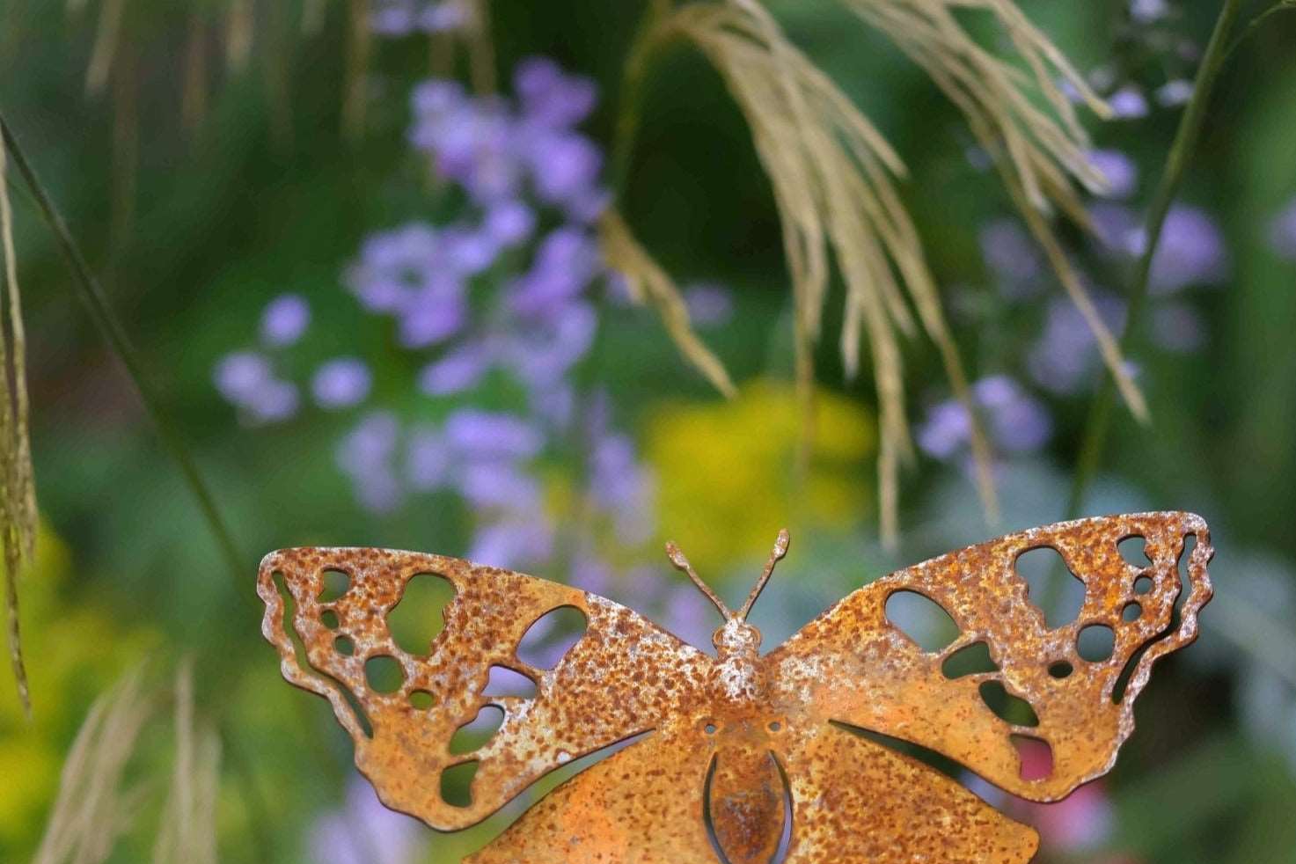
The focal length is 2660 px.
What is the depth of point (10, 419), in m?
0.37
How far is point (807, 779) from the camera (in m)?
0.36
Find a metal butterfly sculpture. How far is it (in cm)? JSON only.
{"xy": [745, 756], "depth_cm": 36.4}
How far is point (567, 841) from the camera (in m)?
0.37
